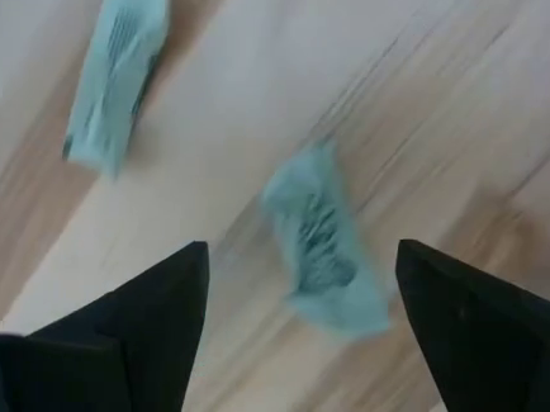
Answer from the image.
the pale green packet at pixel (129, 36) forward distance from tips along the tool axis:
0.03 m
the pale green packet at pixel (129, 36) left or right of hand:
left
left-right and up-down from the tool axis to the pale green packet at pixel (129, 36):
left by 0.05 m, up by 0.06 m
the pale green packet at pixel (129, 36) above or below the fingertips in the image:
above
